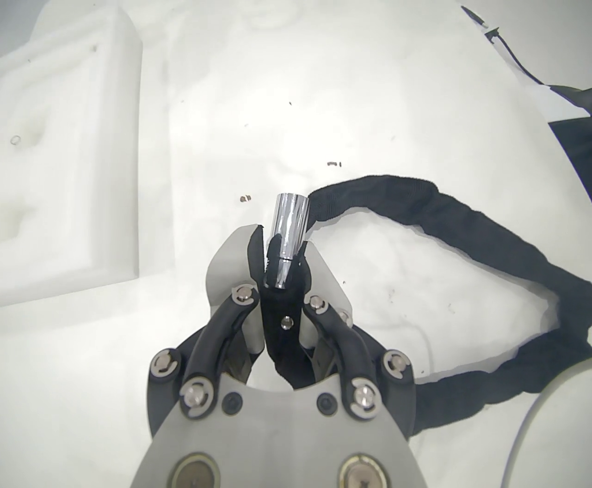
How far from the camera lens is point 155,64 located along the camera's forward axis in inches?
9.38

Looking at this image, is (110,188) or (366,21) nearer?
(110,188)

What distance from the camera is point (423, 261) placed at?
6.28 inches

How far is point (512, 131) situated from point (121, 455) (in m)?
0.408

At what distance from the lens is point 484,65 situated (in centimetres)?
19.8

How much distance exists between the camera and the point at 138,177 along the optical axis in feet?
0.666

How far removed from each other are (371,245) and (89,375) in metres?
0.239

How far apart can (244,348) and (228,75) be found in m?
0.261

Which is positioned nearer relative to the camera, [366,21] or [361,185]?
[361,185]

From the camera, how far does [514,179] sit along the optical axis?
0.167 m

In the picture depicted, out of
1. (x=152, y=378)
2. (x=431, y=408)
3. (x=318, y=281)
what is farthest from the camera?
(x=431, y=408)

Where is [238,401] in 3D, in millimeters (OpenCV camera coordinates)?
(-12, 43, 60)

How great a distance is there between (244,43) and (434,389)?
1.178 ft

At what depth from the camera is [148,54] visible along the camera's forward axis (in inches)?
9.61

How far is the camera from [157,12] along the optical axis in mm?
265

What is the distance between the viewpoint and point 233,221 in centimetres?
18.3

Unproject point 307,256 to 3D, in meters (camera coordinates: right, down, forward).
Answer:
(0.013, 0.005, 0.120)

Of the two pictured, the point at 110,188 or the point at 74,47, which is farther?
the point at 74,47

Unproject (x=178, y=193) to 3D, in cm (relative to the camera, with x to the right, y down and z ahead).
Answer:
(-9.3, -4.8, 19.4)

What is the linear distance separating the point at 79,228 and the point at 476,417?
0.296 m

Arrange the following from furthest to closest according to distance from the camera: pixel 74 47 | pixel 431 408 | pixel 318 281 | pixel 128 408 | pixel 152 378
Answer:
1. pixel 74 47
2. pixel 128 408
3. pixel 431 408
4. pixel 318 281
5. pixel 152 378

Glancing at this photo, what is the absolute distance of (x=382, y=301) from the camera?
155 millimetres

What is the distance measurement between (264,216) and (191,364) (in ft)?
0.429
